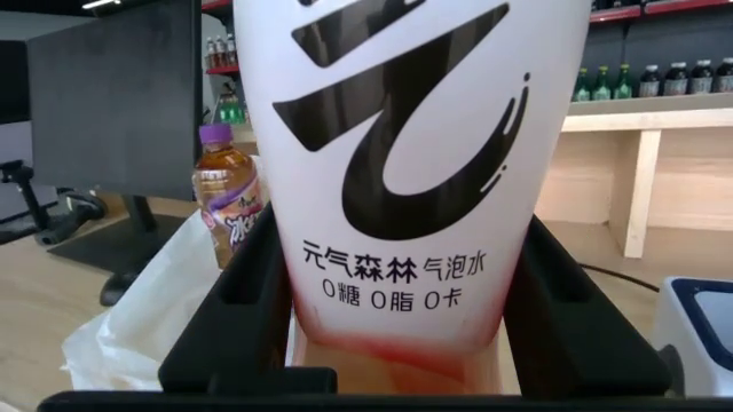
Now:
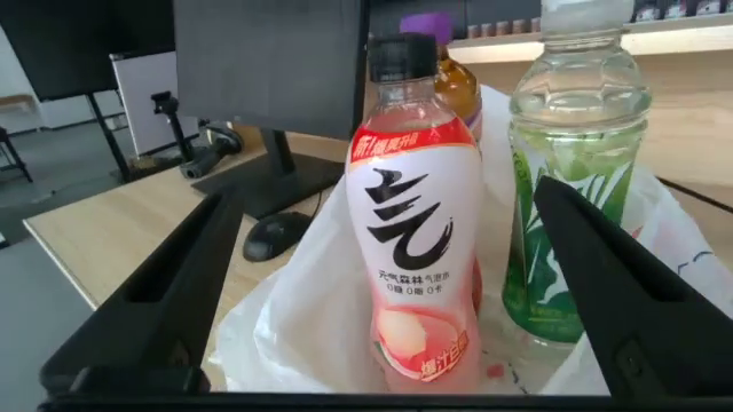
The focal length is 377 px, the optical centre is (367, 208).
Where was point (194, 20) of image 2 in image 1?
[53, 101]
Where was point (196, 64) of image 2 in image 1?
[55, 139]
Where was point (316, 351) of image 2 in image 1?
[148, 346]
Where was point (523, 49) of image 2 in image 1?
hidden
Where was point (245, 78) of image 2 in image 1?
[104, 153]
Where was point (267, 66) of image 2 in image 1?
[123, 144]
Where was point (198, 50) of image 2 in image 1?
[57, 128]
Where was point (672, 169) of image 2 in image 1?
hidden
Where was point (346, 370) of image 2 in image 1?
hidden
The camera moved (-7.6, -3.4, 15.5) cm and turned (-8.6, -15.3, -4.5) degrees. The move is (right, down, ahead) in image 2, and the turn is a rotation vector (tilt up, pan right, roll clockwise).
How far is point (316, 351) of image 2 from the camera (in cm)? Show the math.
Match in image 1: (148, 346)
Lens distortion: small
Without the rotation = (148, 346) rotated by (8.6, 15.3, 4.5) degrees = (266, 262)
Shift in y = 262 - 351 = -89 px
Pixels from centre = 262 - 208 = 54 px
Depth = (focal length * move down - pixels from centre * move ahead) / shift = (377 * (-3.4) - 54 * 15.5) / (-89) = (-1281.8 - 837) / (-89) = -2118.8 / (-89) = 23.8 cm
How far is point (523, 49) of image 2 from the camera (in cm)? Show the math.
Match in image 1: hidden, so can't triangulate
Depth by eye ≈ 39.2 cm
